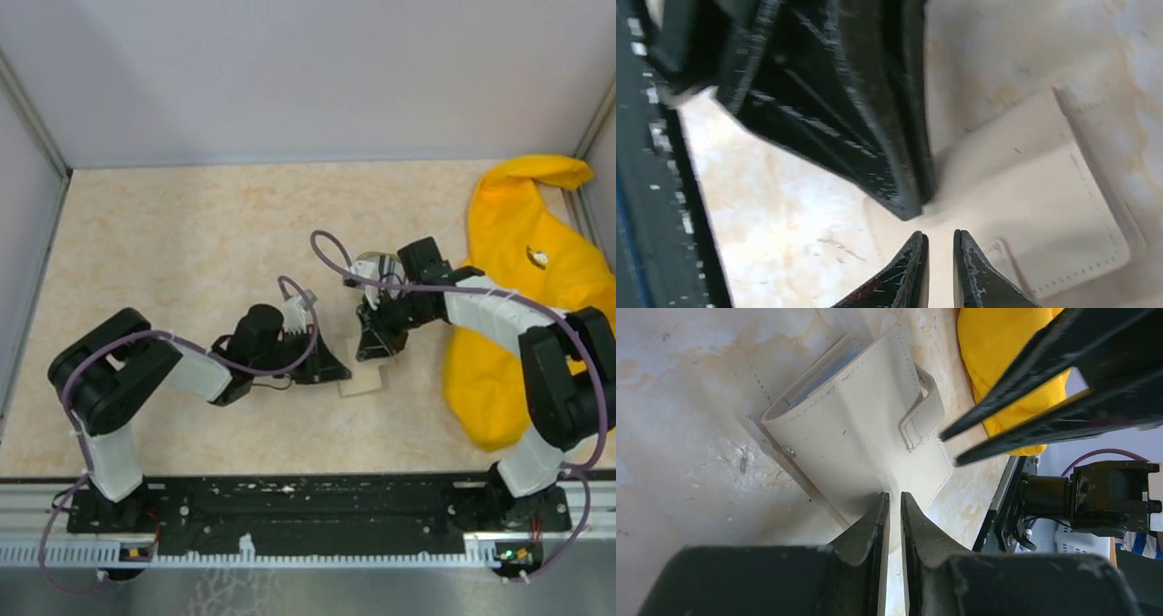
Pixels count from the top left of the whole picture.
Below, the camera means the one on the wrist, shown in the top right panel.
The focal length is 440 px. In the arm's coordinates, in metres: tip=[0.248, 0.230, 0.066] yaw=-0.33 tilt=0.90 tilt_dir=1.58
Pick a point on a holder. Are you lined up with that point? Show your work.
Holder: at (1029, 197)
Spot straight below the gripper: (975, 226)
Gap right in the image ~ 0.022 m
Gap up in the image ~ 0.013 m
Image right, in the arm's axes = (cos(yaw), sin(yaw)) = (cos(-0.33), sin(-0.33)) = (0.946, -0.324)
Image up, in the arm's axes = (-sin(yaw), cos(yaw)) = (0.324, 0.946)
Move = gap right * image right + gap up * image up = 0.022 * (0.946, -0.324) + 0.013 * (0.324, 0.946) = (0.025, 0.005) m
Target = tip + move = (0.248, 0.230) + (0.025, 0.005) = (0.273, 0.235) m
Length of the move = sqrt(0.025**2 + 0.005**2) = 0.025 m
Lined up (within 0.02 m)? 0.025 >= 0.02, so no
